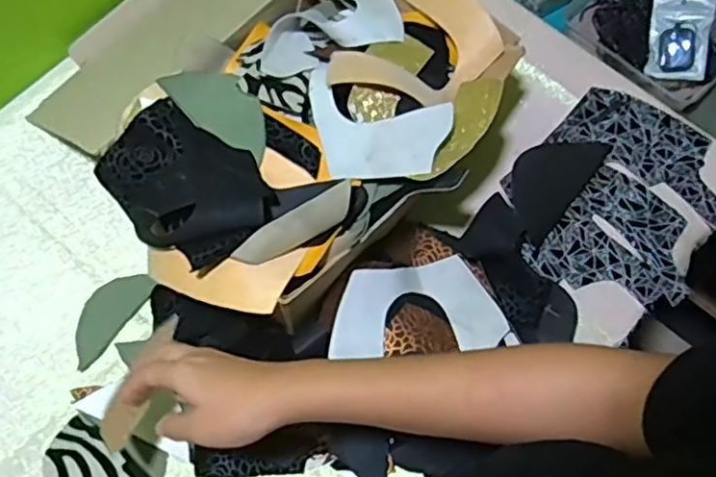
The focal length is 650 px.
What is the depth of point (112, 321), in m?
0.590
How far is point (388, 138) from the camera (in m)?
0.513
